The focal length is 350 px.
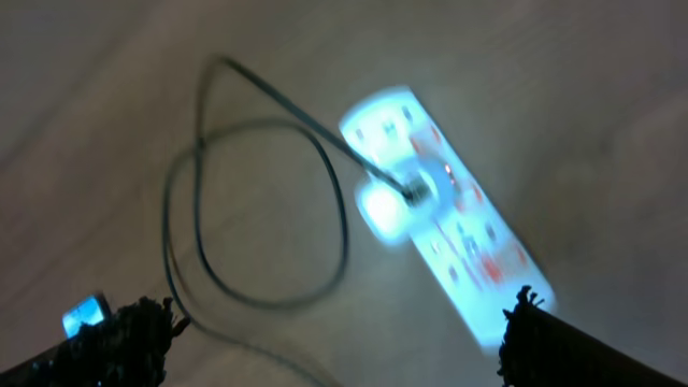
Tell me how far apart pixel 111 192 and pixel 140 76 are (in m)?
0.141

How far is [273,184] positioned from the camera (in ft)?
1.120

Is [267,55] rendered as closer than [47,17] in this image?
Yes

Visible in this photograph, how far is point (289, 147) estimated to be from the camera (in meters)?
0.335

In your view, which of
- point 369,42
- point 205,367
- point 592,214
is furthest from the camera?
point 205,367

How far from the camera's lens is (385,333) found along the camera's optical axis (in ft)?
1.009

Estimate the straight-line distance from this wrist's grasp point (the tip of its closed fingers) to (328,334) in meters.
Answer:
0.251

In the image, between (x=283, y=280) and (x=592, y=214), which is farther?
(x=283, y=280)

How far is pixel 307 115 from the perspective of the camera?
0.328 metres

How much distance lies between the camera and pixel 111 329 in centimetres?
7.2

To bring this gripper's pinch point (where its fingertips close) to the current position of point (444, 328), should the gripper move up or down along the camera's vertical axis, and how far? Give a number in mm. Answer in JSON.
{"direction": "down", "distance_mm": 79}

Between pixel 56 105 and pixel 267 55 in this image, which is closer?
pixel 267 55

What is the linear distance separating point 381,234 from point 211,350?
24.6cm

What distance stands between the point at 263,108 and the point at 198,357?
0.276 metres

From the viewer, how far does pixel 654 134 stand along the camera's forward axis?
24.1cm

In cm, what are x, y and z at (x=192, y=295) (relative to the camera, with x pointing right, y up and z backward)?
(-16.0, -11.2, -37.6)

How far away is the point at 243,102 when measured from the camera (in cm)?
35.1

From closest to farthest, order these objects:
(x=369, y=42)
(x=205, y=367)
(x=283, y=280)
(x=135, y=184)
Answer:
(x=369, y=42)
(x=283, y=280)
(x=205, y=367)
(x=135, y=184)

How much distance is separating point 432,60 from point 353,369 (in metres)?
0.281

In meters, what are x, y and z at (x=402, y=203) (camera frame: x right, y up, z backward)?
(0.043, -0.008, -0.243)

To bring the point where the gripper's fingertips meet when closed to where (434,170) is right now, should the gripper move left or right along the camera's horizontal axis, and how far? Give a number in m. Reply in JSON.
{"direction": "right", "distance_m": 0.064}

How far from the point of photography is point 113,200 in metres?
0.413

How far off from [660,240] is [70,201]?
59.9cm

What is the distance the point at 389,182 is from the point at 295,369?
0.216 meters

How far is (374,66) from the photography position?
30.6cm

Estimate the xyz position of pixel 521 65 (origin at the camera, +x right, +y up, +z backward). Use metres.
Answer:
(0.140, 0.098, -0.268)

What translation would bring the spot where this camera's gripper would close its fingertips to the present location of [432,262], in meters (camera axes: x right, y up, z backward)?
(0.071, -0.020, -0.174)
